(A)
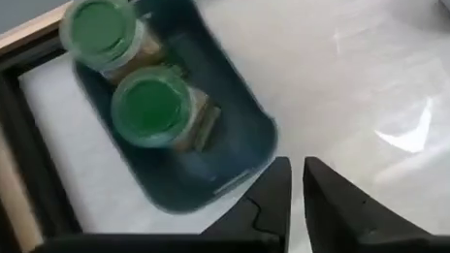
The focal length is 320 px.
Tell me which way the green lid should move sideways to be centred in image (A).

right

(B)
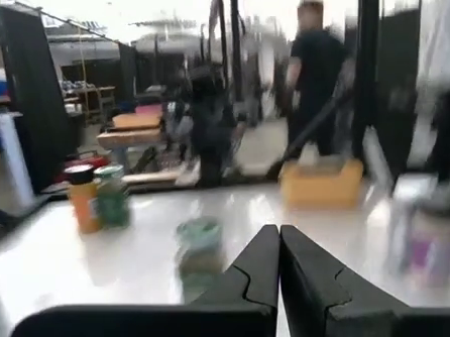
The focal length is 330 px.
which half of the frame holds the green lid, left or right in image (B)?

left

